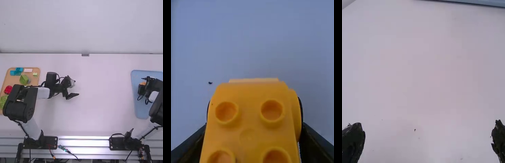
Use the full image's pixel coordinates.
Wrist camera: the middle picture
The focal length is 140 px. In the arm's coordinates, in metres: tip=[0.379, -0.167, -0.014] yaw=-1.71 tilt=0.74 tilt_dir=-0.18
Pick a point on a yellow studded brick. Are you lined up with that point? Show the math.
Yellow studded brick: at (249, 135)
Going straight down, the gripper lands at: (255, 131)
Offset right in the image ≈ -0.004 m
Offset up in the image ≈ 0.000 m
Image right, in the arm's axes = (cos(yaw), sin(yaw)) = (cos(-1.71), sin(-1.71)) = (-0.139, -0.990)
Image up, in the arm's axes = (-sin(yaw), cos(yaw)) = (0.990, -0.139)
Move = offset right × image right + offset up × image up = -0.004 × (-0.139, -0.990) + 0.000 × (0.990, -0.139) = (0.001, 0.004) m
New position = tip + move = (0.379, -0.167) + (0.001, 0.004) = (0.380, -0.163) m
Length of the move = √(0.001² + 0.004²) = 0.004 m
Lined up (within 0.02 m)? 0.004 < 0.02, so yes
